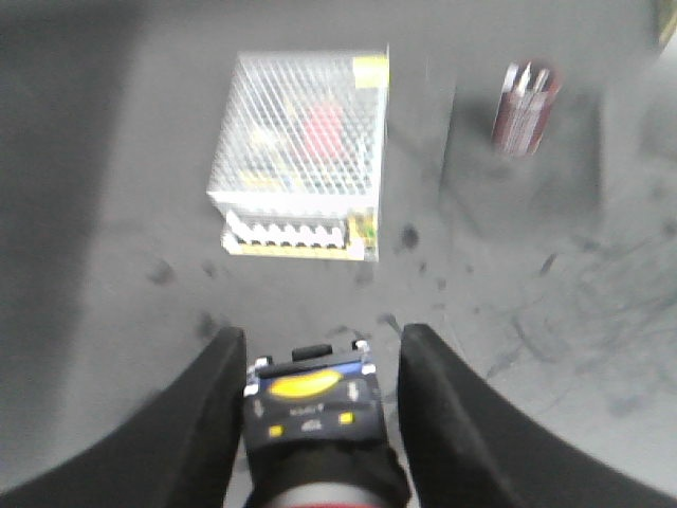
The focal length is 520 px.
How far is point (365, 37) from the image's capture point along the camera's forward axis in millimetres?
414

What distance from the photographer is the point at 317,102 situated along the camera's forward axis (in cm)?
33.5

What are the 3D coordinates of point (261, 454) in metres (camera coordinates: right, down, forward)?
(-0.012, 0.041, 0.098)

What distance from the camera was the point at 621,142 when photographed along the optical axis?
33.7 cm

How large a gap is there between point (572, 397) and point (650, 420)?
0.036 m

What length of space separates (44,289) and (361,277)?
0.202m

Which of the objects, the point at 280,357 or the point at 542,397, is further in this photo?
the point at 280,357

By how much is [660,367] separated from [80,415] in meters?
0.309

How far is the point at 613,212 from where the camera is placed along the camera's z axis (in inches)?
12.34

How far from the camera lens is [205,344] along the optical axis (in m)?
0.305

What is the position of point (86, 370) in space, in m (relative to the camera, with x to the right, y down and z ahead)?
(-0.139, 0.081, 0.307)

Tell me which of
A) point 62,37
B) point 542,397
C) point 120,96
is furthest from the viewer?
point 62,37

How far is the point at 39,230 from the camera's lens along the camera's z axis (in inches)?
14.25

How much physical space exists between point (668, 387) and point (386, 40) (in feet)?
0.973

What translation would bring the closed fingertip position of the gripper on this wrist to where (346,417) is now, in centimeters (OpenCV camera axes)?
(0.4, 0.5, -2.0)

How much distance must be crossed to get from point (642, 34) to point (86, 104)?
0.420 meters

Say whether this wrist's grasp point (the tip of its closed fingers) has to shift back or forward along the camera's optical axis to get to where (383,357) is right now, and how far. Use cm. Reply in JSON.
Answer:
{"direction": "forward", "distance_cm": 16.8}

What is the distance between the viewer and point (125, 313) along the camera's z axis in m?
0.322

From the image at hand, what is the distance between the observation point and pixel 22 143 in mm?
405

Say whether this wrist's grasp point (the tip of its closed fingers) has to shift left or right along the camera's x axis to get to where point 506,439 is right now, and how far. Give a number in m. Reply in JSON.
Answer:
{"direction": "right", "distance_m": 0.025}

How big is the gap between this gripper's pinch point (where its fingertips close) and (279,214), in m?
0.195

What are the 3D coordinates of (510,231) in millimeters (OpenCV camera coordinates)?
(111, 0, 316)

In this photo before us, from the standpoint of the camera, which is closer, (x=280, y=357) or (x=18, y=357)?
(x=280, y=357)

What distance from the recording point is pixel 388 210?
1.097ft

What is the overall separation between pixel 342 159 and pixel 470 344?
0.418 feet

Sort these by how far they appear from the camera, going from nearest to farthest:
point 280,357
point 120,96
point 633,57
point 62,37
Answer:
point 280,357
point 633,57
point 120,96
point 62,37
